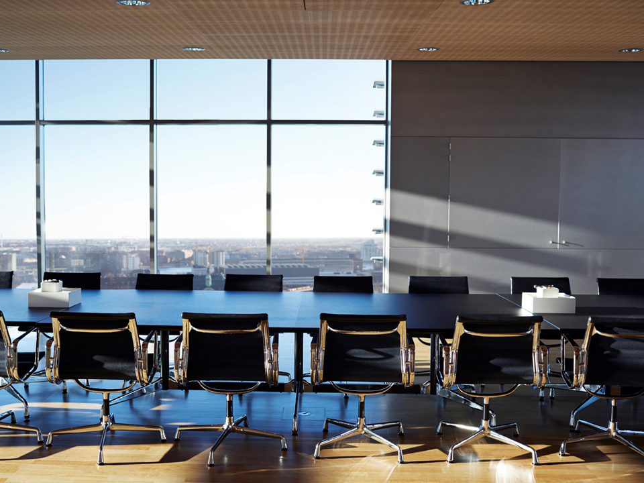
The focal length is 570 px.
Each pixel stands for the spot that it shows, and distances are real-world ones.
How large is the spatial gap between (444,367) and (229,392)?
126 cm

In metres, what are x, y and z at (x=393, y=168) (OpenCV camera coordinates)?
(0.88, -0.90, 7.05)

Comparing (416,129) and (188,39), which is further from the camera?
(416,129)

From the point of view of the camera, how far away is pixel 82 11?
4.76 meters

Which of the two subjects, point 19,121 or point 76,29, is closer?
point 76,29

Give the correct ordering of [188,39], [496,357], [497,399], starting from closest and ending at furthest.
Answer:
[496,357] < [497,399] < [188,39]

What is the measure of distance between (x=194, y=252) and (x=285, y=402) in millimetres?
3645

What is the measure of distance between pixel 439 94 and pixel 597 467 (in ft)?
15.8

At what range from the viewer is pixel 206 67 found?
7.25 metres

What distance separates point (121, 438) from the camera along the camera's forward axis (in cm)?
362

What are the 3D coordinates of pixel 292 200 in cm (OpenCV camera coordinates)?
(-39, -53, 736)

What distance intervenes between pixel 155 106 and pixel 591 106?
17.9 ft

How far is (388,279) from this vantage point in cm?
717

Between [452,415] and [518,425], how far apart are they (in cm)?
45

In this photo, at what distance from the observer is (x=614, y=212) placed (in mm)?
7237

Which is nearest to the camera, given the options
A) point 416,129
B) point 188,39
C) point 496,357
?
point 496,357

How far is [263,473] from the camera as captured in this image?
3162 millimetres

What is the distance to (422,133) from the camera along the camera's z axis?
7060 millimetres

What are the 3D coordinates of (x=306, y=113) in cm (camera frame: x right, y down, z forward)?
(-20, -163, 723)

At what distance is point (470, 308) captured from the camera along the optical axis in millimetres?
4133

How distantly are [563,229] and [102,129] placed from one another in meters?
5.96

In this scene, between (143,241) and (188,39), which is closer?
(188,39)

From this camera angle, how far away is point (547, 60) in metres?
6.71
